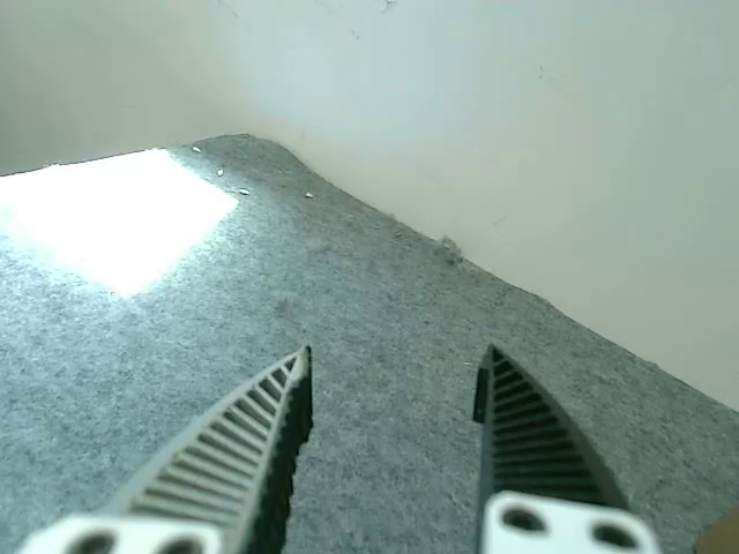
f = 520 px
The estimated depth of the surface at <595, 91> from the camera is 436 millimetres.
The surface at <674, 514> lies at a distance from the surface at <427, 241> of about 311 millimetres.
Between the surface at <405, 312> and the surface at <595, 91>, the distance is 243 millimetres.
